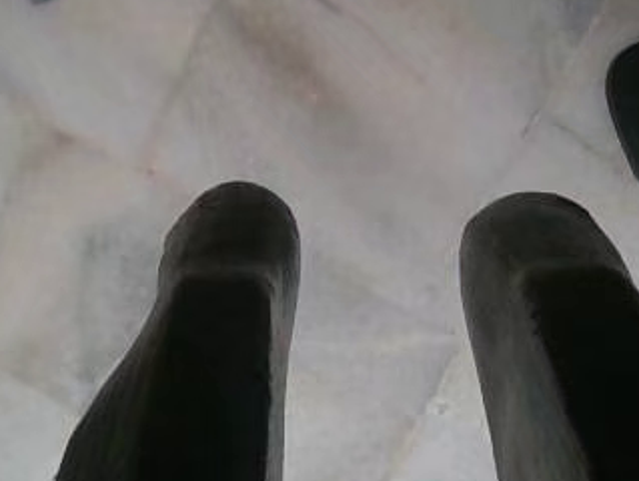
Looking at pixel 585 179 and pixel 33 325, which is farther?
pixel 33 325

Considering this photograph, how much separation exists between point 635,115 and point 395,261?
8.14 inches

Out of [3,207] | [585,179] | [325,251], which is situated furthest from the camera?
[3,207]

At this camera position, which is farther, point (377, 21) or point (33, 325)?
point (33, 325)

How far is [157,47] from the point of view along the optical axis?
65.2 centimetres

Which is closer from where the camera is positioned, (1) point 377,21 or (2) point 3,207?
(1) point 377,21

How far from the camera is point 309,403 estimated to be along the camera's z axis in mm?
681

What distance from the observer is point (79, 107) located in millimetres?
680

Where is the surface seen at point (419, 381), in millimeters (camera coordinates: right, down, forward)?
(79, 111, 653)

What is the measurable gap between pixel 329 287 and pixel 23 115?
0.994 feet

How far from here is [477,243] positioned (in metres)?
0.097

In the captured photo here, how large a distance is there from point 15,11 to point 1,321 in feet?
0.910

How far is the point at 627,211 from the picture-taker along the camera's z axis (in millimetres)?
590

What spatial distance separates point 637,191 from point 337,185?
8.76 inches

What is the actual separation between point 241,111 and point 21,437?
376 mm

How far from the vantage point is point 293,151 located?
2.104 ft

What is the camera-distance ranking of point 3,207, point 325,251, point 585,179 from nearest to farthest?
point 585,179 → point 325,251 → point 3,207

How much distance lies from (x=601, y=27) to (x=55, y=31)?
1.427ft

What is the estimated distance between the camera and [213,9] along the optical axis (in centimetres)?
63.4

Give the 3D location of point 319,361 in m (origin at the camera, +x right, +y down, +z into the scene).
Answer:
(0.000, 0.098, 0.672)

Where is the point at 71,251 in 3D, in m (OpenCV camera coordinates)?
(-0.216, 0.009, 0.710)

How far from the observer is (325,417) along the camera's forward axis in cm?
68.0

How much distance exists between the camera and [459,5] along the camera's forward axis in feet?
1.935
